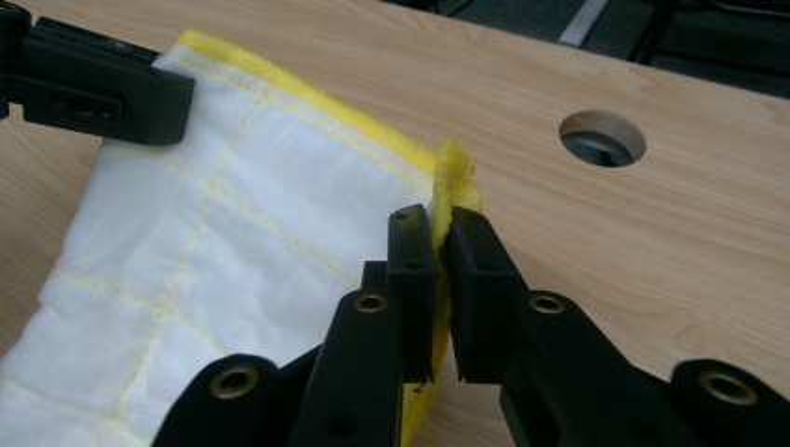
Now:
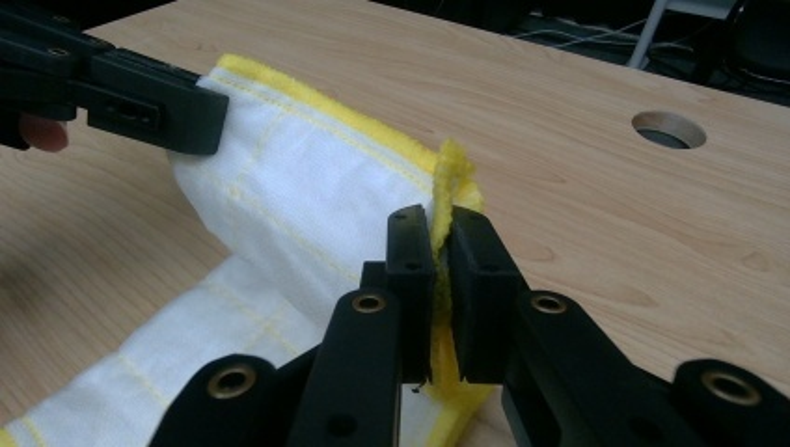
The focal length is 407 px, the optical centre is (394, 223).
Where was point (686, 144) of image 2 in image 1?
[623, 153]
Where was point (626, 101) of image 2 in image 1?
[556, 98]
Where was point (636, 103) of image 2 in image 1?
[567, 100]
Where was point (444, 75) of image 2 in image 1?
[337, 79]
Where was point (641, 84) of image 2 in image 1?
[575, 71]
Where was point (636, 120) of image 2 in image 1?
[566, 123]
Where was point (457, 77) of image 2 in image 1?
[353, 80]
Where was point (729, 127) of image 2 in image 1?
[674, 128]
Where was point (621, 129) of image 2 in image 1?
[545, 143]
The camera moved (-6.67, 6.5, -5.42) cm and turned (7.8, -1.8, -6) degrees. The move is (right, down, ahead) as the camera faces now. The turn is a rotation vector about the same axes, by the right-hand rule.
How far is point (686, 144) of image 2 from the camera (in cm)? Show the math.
In image 1: (623, 153)
Lens distortion: small
With the camera's turn undone = (623, 153) rotated by (-7.8, 1.8, 6) degrees = (641, 233)
Parallax in y = 233 - 144 = 89 px
Pixels from centre = 233 - 223 = 10 px
Depth = (focal length × move down - pixels from centre × move ahead) / parallax = (407 × 6.5 - 10 × (-5.42)) / 89 = (2645.5 - (-54.2)) / 89 = 2699.7 / 89 = 30.3 cm
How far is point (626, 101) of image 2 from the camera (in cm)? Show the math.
In image 1: (556, 98)
Lens distortion: small
With the camera's turn undone = (556, 98) rotated by (-7.8, 1.8, 6) degrees = (575, 173)
Parallax in y = 173 - 101 = 72 px
Pixels from centre = 173 - 223 = -50 px
Depth = (focal length × move down - pixels from centre × move ahead) / parallax = (407 × 6.5 - (-50) × (-5.42)) / 72 = (2645.5 - 271) / 72 = 2374.5 / 72 = 33.0 cm
